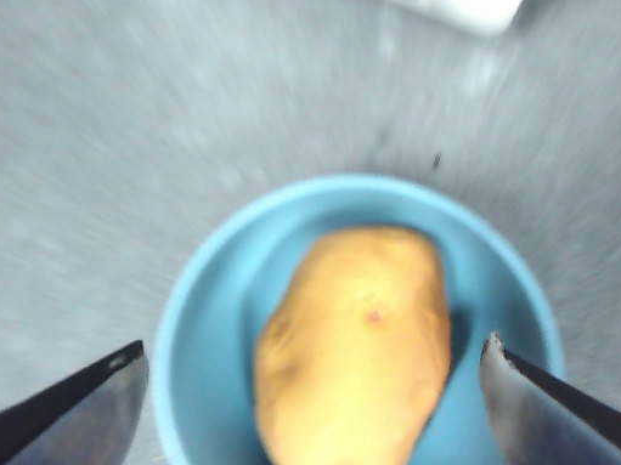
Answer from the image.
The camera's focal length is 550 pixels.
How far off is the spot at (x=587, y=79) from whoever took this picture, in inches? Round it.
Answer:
Roughly 9 in.
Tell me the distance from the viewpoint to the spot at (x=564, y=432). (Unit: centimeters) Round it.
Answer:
Roughly 10 cm.
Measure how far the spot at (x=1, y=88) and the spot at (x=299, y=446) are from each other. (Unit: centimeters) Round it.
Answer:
Roughly 21 cm.
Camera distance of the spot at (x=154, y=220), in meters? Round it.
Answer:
Roughly 0.24 m.
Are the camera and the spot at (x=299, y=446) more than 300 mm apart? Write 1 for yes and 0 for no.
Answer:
0
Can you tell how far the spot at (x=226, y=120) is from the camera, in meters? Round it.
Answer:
Roughly 0.25 m.
